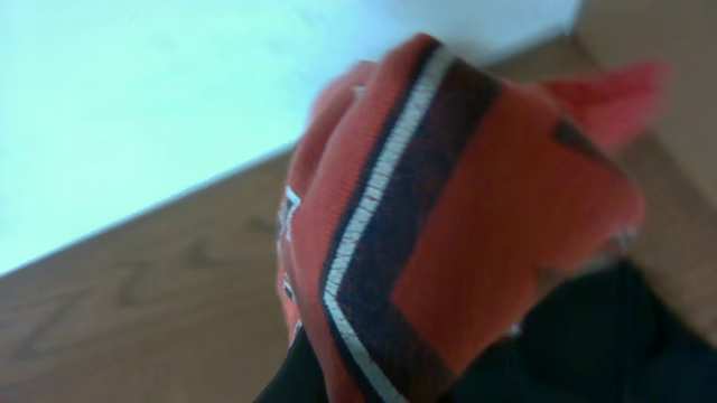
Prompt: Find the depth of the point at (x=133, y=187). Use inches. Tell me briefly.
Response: It's 15.2 inches away.

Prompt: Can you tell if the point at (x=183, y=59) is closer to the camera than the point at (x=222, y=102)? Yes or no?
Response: Yes

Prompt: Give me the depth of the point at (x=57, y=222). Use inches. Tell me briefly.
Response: Roughly 15.6 inches from the viewpoint.

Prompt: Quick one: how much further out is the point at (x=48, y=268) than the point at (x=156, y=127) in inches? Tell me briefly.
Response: 4.6 inches farther.

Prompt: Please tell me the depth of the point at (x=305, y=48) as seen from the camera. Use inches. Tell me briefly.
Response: 12.0 inches from the camera.

